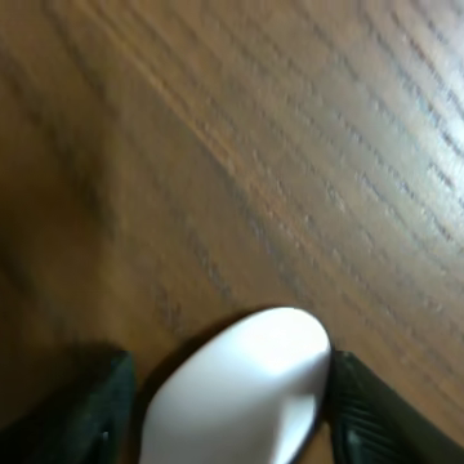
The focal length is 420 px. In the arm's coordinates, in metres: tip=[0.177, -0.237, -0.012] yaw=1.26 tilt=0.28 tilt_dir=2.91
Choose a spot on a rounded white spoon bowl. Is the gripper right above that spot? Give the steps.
Rounded white spoon bowl: at (245, 361)
Spot straight below the gripper: (227, 383)
Offset right in the image ≈ 0.004 m
Offset up in the image ≈ 0.007 m
Image right, in the arm's axes = (cos(yaw), sin(yaw)) = (cos(1.26), sin(1.26)) = (0.306, 0.952)
Image up, in the arm's axes = (-sin(yaw), cos(yaw)) = (-0.952, 0.306)
Move = offset right × image right + offset up × image up = 0.004 × (0.306, 0.952) + 0.007 × (-0.952, 0.306) = (-0.005, 0.006) m
Goal = tip + move = (0.177, -0.237) + (-0.005, 0.006) = (0.172, -0.231) m
Distance to move = √((-0.005)² + 0.006²) = 0.008 m
Lined up (within 0.02 m)? 0.008 < 0.02, so yes
